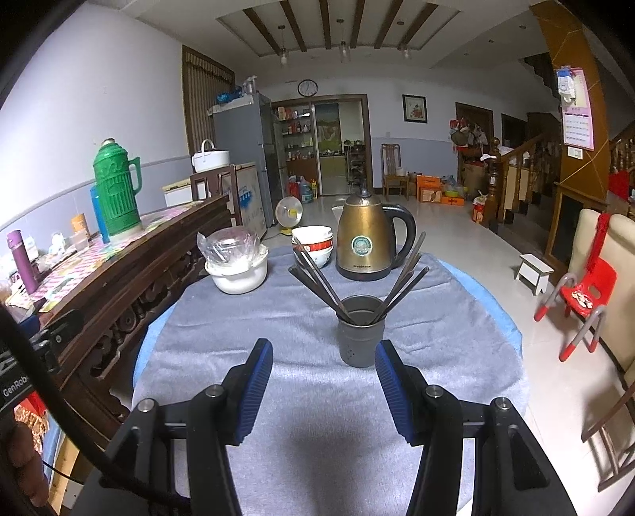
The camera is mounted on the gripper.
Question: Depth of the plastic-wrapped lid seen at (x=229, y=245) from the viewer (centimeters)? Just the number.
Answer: 57.4

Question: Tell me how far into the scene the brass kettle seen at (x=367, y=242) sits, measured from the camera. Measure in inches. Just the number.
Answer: 23.4

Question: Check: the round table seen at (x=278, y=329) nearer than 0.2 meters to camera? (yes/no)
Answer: No

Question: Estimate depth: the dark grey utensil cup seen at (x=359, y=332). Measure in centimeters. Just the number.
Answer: 35.6

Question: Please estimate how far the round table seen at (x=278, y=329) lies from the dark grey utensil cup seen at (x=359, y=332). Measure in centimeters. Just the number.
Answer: 21.3

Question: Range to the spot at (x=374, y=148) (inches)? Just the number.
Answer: 162.5

